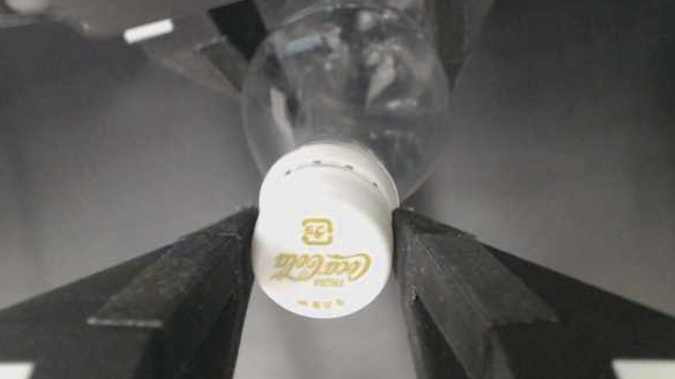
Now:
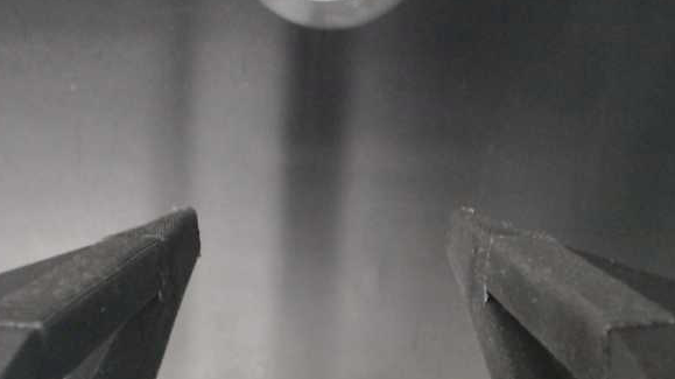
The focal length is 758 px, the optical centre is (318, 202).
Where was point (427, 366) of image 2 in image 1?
out of view
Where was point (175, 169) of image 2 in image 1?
hidden
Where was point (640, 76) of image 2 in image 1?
out of view
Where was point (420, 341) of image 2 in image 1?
hidden
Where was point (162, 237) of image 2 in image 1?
on the gripper
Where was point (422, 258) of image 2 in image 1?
hidden
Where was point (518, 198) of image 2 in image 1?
[629, 219]
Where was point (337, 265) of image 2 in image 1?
hidden
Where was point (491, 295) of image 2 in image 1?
on the gripper
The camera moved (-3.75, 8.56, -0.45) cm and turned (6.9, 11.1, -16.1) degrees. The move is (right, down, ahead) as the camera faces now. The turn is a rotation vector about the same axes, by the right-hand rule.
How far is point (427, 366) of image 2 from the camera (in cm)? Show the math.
In image 1: out of view, so can't triangulate
Depth: about 42.1 cm
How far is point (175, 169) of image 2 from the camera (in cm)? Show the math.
In image 1: hidden, so can't triangulate
Depth: about 38.6 cm
